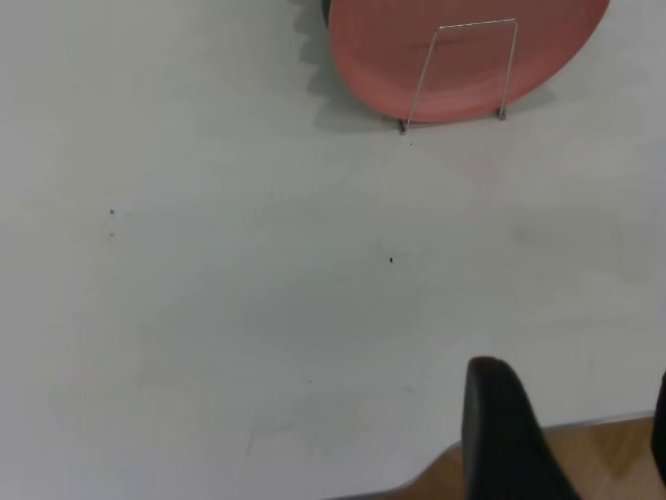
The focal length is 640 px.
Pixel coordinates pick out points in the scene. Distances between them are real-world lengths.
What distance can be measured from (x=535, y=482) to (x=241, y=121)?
1.605ft

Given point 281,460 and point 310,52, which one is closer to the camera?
point 281,460

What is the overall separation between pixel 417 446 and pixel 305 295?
132 mm

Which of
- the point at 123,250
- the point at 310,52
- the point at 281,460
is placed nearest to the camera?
the point at 281,460

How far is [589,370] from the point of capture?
44.0 centimetres

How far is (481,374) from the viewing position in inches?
4.52

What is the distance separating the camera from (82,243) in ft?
1.602

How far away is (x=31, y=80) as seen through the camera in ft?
1.832

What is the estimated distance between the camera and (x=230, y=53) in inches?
22.53

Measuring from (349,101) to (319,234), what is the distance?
131 mm

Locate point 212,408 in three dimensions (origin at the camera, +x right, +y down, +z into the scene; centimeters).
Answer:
(-8.6, 10.2, 43.2)

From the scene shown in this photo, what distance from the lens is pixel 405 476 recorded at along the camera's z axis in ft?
1.350

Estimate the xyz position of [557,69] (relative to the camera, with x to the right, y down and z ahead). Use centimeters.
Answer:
(17.1, -14.9, 50.8)

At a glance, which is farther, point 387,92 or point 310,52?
point 310,52

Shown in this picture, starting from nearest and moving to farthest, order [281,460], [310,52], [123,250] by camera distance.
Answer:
[281,460] → [123,250] → [310,52]

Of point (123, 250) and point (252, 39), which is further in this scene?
point (252, 39)

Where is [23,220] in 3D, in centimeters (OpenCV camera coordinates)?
(-24.4, -2.9, 49.7)

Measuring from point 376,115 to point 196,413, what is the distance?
0.280 metres

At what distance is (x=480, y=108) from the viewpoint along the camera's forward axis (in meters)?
0.526

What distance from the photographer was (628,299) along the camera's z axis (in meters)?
0.463

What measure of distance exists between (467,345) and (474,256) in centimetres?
7.0

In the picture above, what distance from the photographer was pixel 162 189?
50.9 centimetres

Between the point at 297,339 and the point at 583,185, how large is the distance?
25.5 centimetres
